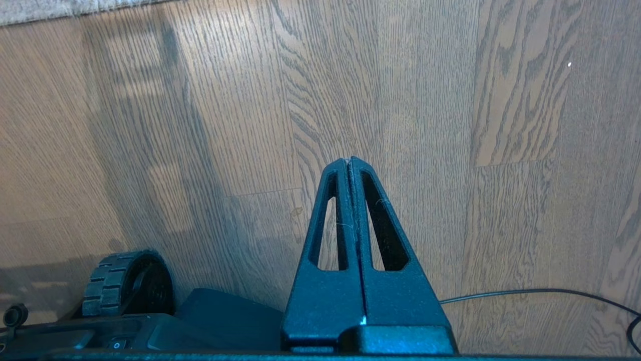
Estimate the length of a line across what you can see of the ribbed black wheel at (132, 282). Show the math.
Physical size: about 12.1 cm
Endpoints: (87, 284), (170, 281)
Size in the image = sqrt((170 - 87)^2 + (284 - 281)^2) = 83 px
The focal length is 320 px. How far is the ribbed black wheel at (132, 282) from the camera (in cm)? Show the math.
Distance = focal length * physical size / size in the image = 320 * 12.1 / 83 = 46.7 cm
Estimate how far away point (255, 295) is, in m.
0.586
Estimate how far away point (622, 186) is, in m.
0.496
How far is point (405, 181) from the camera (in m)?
0.485
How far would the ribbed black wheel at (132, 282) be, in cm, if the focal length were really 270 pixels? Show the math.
Distance = focal length * physical size / size in the image = 270 * 12.1 / 83 = 39.4 cm
